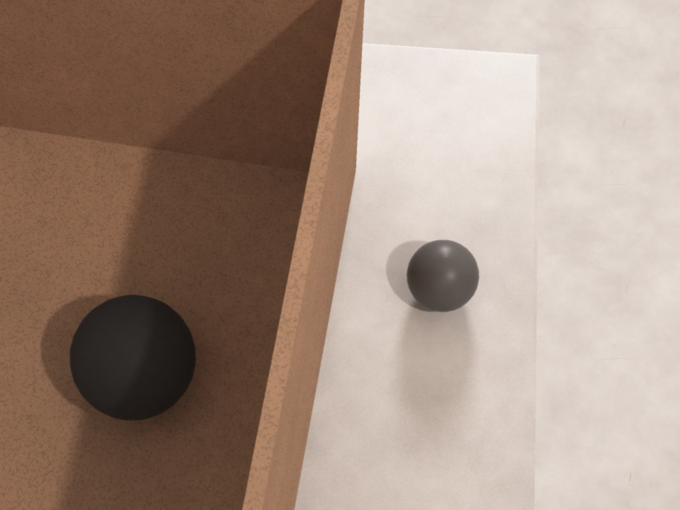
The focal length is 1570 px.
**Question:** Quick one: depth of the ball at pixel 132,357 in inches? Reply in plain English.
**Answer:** It's roughly 26.8 in from the lens.

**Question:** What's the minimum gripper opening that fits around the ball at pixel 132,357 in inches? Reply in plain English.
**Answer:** Looks like 2.2 in.

